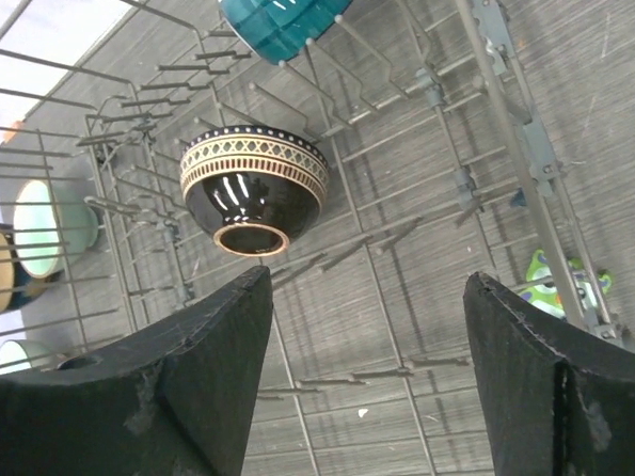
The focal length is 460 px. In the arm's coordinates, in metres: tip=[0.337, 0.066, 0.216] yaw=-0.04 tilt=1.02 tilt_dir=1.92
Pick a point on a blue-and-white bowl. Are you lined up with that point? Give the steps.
Blue-and-white bowl: at (283, 0)
Spot straight below the gripper: (523, 260)
Offset right in the picture ≈ -0.102 m
Offset up in the picture ≈ 0.154 m
Picture right, in the arm's axes = (cos(yaw), sin(yaw)) = (cos(-0.04), sin(-0.04)) = (0.999, -0.040)
Picture up, in the arm's axes = (-sin(yaw), cos(yaw)) = (0.040, 0.999)
Move = offset right × picture right + offset up × picture up = -0.102 × (0.999, -0.040) + 0.154 × (0.040, 0.999) = (-0.096, 0.158) m
New position = tip + move = (0.337, 0.066) + (-0.096, 0.158) = (0.241, 0.224) m
Length of the move = √((-0.096)² + 0.158²) = 0.185 m
Lined up (within 0.02 m)? 0.185 ≥ 0.02, so no
